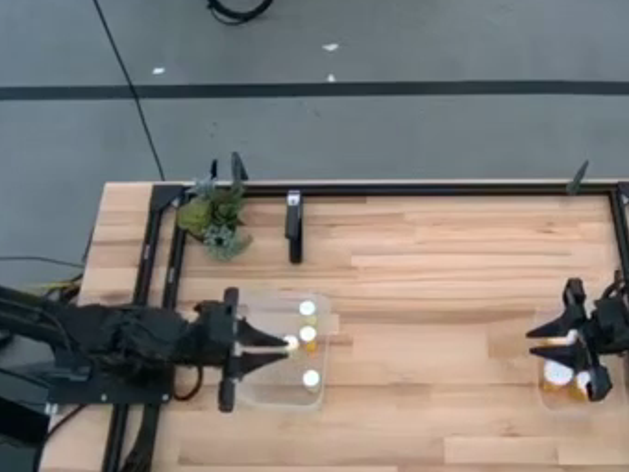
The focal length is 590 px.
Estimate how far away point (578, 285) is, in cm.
88.5
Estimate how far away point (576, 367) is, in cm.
86.2
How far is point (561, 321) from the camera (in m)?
0.87
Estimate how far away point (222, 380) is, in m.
0.82
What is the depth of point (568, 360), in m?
0.87
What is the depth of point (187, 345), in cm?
83.3
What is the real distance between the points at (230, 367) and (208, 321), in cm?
7.8
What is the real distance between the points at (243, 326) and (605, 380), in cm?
51.9
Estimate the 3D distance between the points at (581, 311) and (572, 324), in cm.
2.7
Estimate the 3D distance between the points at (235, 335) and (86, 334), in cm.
20.0
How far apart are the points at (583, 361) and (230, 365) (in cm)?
50.1
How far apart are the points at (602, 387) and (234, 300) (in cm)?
54.1
